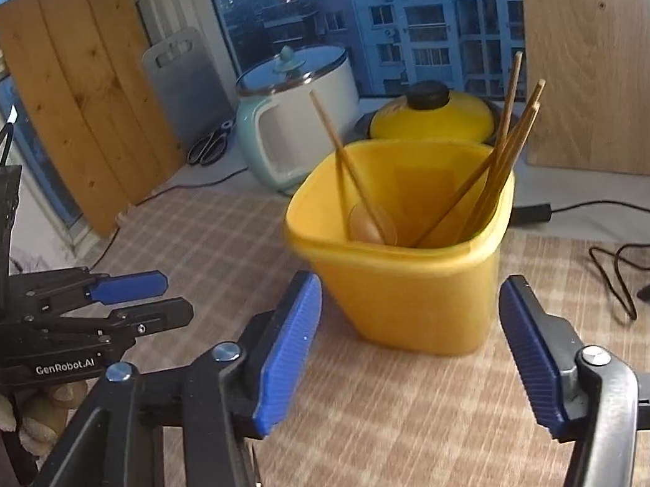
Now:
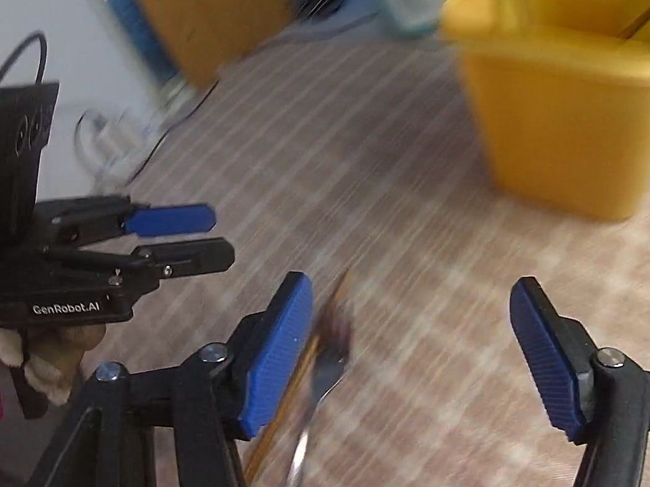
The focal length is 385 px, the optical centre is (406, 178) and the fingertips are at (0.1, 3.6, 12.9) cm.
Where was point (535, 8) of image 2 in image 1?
[371, 188]
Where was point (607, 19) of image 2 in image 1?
[438, 186]
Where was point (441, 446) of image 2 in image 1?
out of view
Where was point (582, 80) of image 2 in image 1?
[399, 273]
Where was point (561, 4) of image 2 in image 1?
[397, 176]
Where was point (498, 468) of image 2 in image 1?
out of view
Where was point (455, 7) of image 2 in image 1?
[301, 206]
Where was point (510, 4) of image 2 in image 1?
[352, 184]
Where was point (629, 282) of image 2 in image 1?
[481, 402]
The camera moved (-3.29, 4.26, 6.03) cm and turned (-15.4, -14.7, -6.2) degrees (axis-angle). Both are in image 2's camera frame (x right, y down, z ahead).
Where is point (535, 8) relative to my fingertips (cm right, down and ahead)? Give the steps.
Match in image 1: (371, 188)
Lens distortion: too large to triangulate
Depth ≈ 24.2 cm
Right of the camera ≈ 9.1 cm
Down from the camera ≈ -12.0 cm
From the fingertips = (right, down, depth) − fingertips = (9.1, -12.0, 24.2) − (0.1, 3.6, 12.9) = (9.0, -15.6, 11.3) cm
Would the fingertips close on that exact spot? no
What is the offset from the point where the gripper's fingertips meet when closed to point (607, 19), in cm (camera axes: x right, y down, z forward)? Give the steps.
Match in image 1: (438, 186)
Lens distortion: too large to triangulate
Depth ≈ 22.2 cm
Right of the camera ≈ 13.8 cm
Down from the camera ≈ -10.9 cm
From the fingertips = (right, down, depth) − fingertips = (13.8, -10.9, 22.2) − (0.1, 3.6, 12.9) = (13.7, -14.5, 9.3) cm
Would the fingertips close on that exact spot? no
